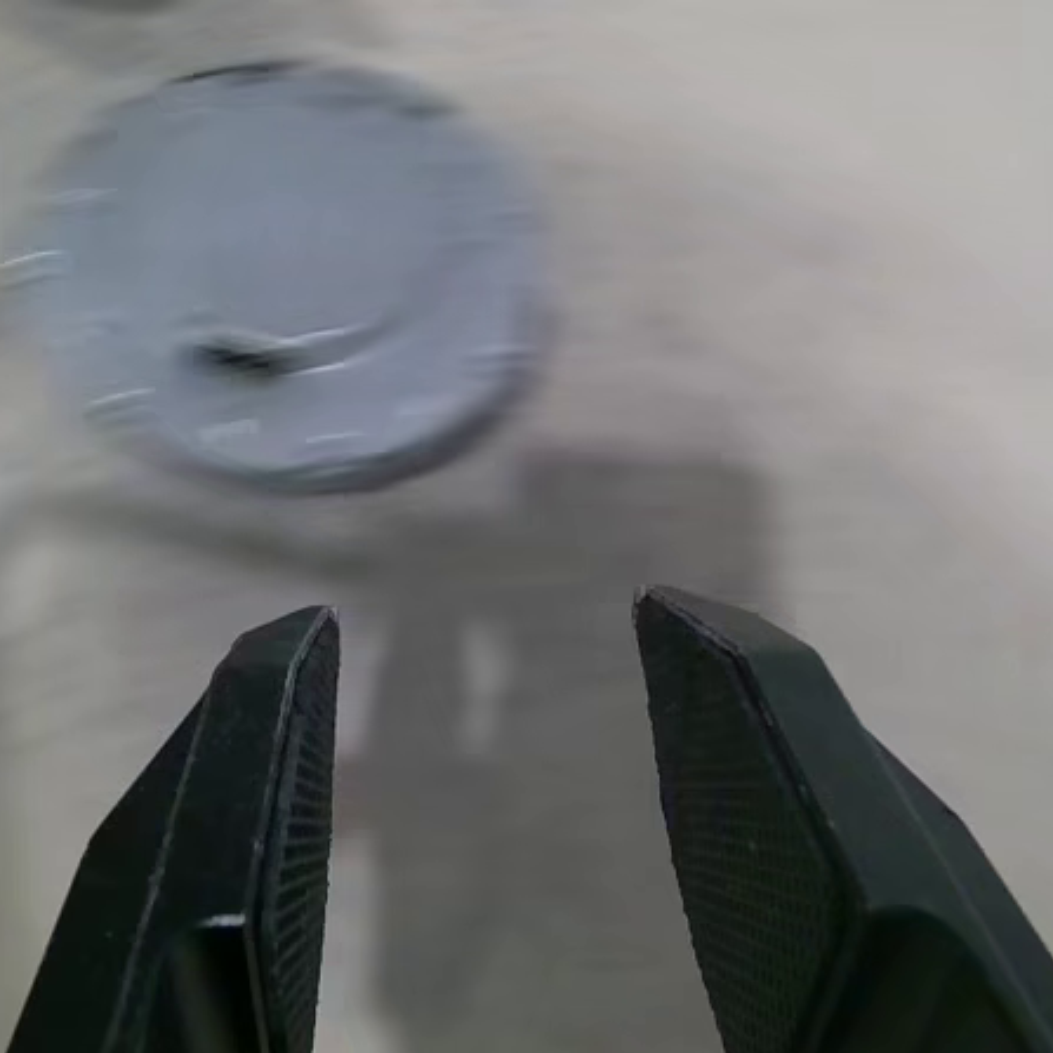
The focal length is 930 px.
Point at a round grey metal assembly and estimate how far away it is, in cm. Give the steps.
Location: (333, 352)
Endpoints: (12, 277), (535, 277)
Size in pixels = 535 - 12 = 523 px
Actual size: about 8.7 cm
Distance from the camera = focal length * actual size / size in pixels = 930 * 8.7 / 523 = 15.5 cm
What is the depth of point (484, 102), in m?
0.175
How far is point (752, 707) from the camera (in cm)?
7.1
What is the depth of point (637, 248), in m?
0.163
